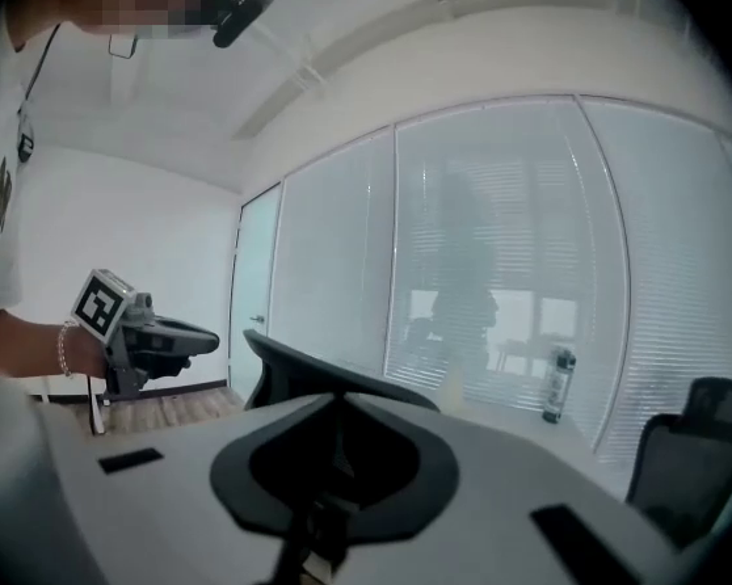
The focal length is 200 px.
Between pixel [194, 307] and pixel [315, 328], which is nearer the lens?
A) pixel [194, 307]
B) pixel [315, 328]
B) pixel [315, 328]

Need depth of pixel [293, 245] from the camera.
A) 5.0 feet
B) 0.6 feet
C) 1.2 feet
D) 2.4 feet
A) 5.0 feet

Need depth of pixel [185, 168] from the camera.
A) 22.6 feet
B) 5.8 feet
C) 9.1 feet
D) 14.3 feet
B) 5.8 feet

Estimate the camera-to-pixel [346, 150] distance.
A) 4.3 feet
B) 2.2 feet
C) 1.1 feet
A) 4.3 feet

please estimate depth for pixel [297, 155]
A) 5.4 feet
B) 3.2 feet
A) 5.4 feet

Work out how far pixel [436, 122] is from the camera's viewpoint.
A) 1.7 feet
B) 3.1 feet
B) 3.1 feet

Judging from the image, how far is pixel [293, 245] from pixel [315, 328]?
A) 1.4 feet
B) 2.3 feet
B) 2.3 feet

